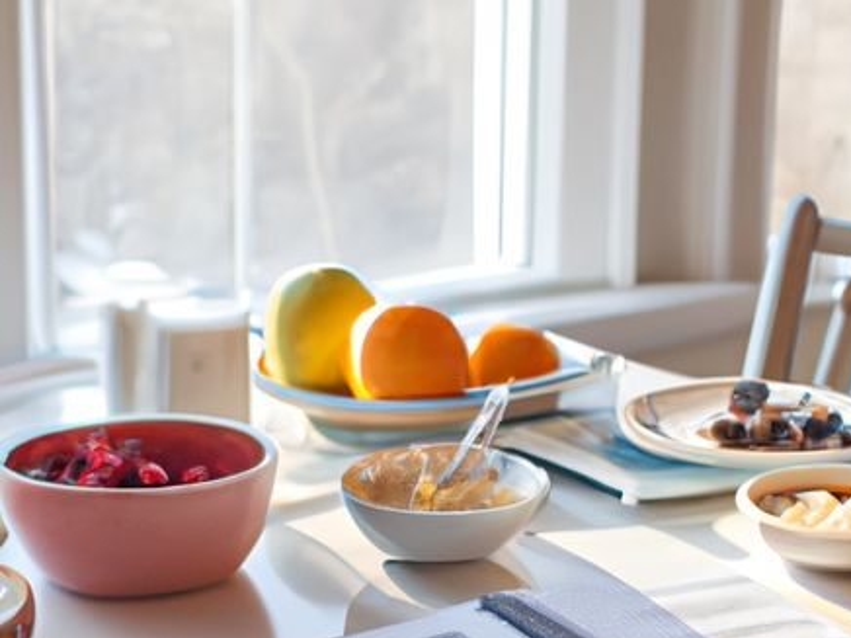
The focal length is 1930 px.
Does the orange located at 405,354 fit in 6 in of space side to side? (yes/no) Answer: yes
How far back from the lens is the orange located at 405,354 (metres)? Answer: ~1.300 m
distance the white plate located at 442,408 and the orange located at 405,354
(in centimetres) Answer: ~4.7 cm
